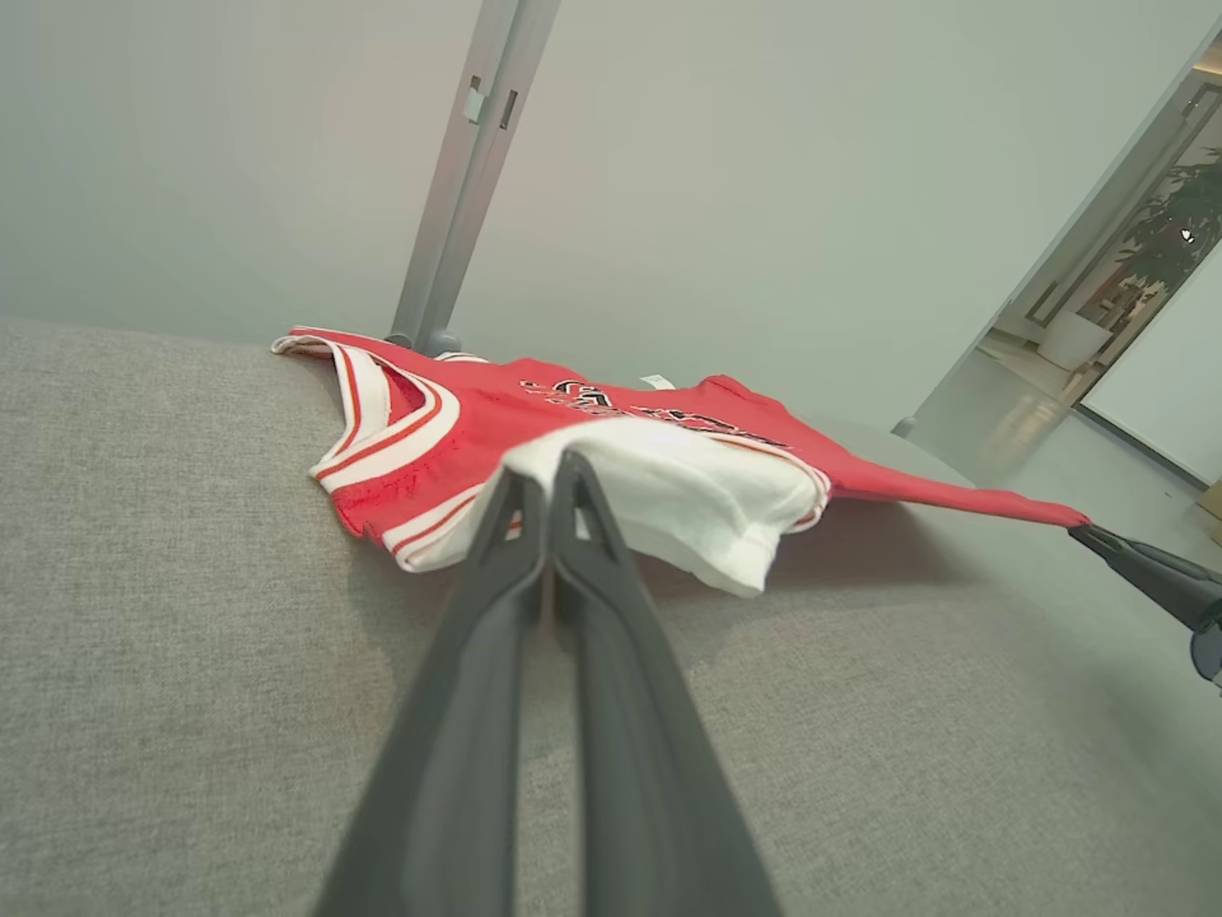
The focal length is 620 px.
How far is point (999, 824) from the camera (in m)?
0.239
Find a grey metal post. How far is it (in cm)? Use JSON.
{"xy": [462, 164], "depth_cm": 60.1}
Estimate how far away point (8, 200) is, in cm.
47.4
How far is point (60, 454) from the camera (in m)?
0.219
